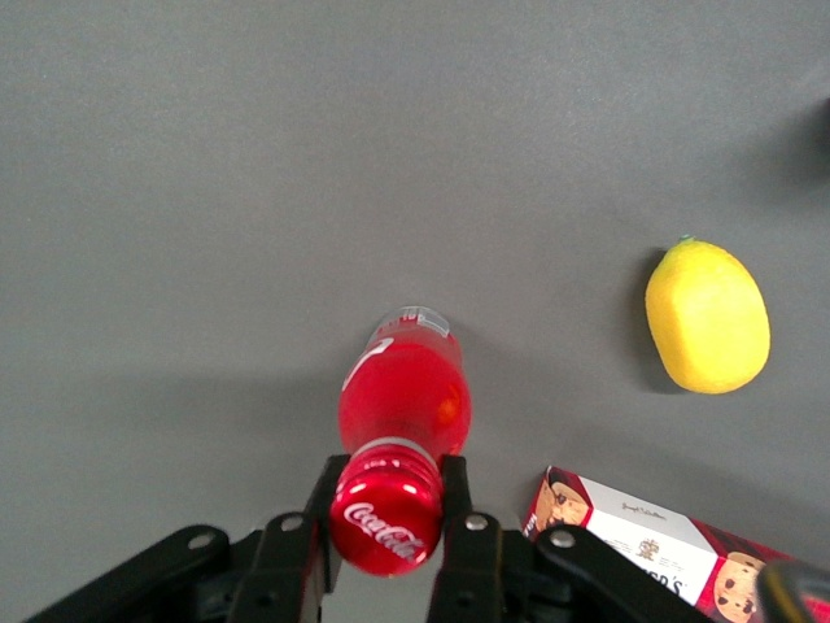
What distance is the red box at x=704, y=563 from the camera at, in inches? approximately 10.9 inches
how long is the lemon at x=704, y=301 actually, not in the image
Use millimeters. approximately 81 millimeters
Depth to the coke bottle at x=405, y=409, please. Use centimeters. approximately 16.3 centimeters
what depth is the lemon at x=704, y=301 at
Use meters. approximately 0.248 meters
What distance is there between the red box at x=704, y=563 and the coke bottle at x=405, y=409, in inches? approximately 9.0 inches
